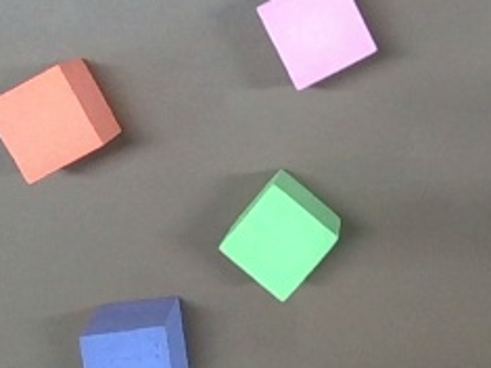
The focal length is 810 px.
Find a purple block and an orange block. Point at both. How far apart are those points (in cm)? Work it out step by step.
Purple block: at (134, 356), depth ~ 57.1 cm
Orange block: at (55, 118), depth ~ 54.7 cm
Gap across the image ~ 17.5 cm
Depth gap = 57.1 - 54.7 = 2.4 cm
Straight-line distance = sqrt(gap across the image**2 + depth gap**2) = sqrt(17.5**2 + 2.4**2) = 17.7 cm
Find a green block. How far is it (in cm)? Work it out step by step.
Pixel: (287, 231)
Opposite edges: (249, 275), (315, 197)
Span in the image = sqrt((315 - 249)**2 + (275 - 197)**2) = 102 px
Actual span ~ 7.2 cm
Distance = focal length * actual span / span in the image = 810 * 7.2 / 102 = 57.2 cm
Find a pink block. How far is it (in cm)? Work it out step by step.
Pixel: (316, 24)
Opposite edges: (275, 49), (356, 8)
Span in the image = sqrt((356 - 275)**2 + (49 - 8)**2) = 91 px
Actual span ~ 5.9 cm
Distance = focal length * actual span / span in the image = 810 * 5.9 / 91 = 52.5 cm
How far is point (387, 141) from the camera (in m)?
0.61
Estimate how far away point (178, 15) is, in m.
0.60
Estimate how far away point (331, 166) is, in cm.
61.3
